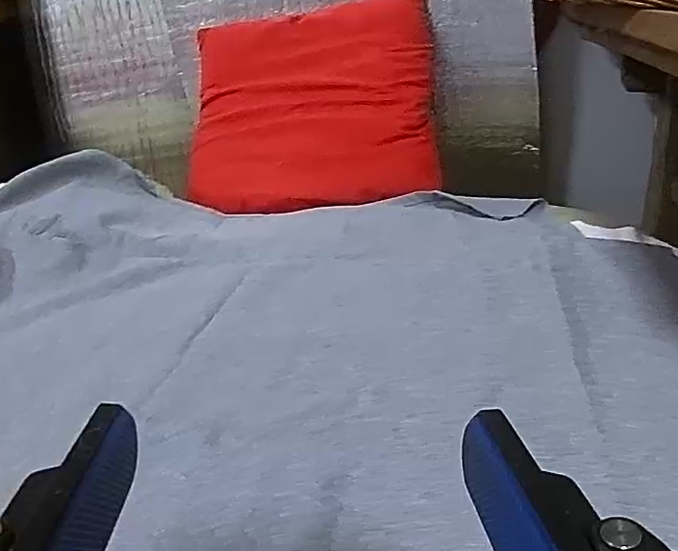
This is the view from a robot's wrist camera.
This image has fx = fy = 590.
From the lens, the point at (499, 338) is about 47cm away.
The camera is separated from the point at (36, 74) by 109cm.
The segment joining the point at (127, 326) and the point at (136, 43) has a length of 73cm.
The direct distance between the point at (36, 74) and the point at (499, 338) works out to 110cm.
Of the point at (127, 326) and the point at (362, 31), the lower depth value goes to the point at (127, 326).
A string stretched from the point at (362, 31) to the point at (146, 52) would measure 43cm.
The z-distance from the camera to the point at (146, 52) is 105cm.
